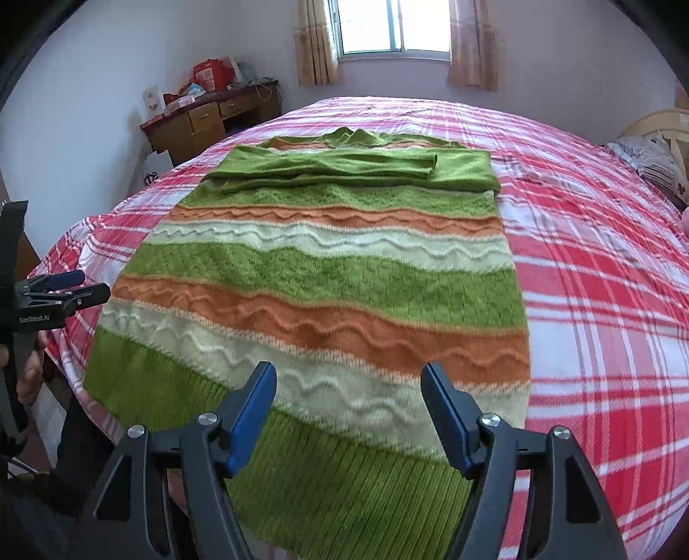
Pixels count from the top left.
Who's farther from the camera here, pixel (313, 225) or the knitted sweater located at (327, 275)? pixel (313, 225)
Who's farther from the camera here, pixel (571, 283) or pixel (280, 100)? pixel (280, 100)
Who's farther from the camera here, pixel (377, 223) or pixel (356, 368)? pixel (377, 223)
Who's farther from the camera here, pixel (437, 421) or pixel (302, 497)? pixel (302, 497)
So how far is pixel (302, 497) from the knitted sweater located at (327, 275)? 0.150 m
